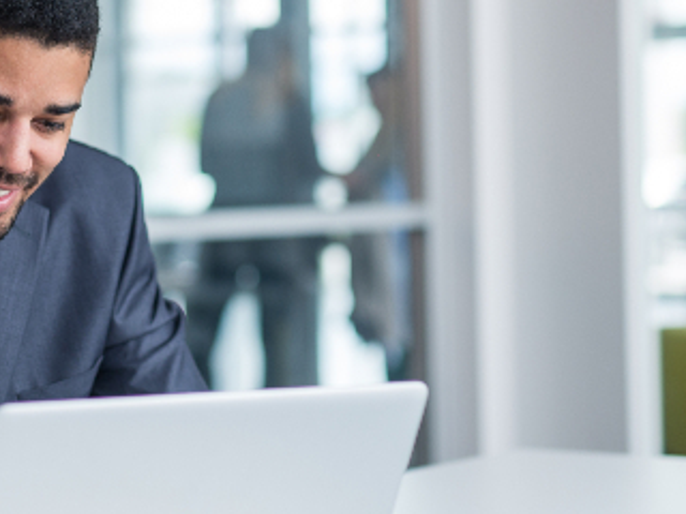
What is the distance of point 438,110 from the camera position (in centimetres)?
432

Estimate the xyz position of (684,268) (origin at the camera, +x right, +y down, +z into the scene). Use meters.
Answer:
(1.08, 0.04, 5.34)

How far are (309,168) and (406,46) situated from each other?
1.58ft

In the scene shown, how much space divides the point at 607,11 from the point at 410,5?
564mm

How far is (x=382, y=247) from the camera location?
168 inches

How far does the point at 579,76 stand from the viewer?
13.3ft

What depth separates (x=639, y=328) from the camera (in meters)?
4.03

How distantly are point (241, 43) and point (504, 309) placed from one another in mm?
991

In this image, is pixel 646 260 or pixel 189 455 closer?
pixel 189 455

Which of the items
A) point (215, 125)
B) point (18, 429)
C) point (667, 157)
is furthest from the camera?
point (667, 157)

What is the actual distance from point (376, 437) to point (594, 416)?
2.88 meters

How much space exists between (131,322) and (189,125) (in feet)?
5.44

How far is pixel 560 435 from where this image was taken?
4191 mm

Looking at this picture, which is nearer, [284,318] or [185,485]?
[185,485]

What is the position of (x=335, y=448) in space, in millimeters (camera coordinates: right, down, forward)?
(-6, 148, 1289)

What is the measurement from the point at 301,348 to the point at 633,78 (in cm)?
102

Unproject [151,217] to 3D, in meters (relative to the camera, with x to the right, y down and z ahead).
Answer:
(-0.42, -0.09, 3.64)

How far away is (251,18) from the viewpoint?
3.93 metres

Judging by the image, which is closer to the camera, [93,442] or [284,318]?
[93,442]

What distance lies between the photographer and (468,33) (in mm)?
4246

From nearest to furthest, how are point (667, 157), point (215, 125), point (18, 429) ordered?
point (18, 429), point (215, 125), point (667, 157)

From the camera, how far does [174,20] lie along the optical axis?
3.72m

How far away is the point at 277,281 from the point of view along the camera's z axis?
3.99 metres
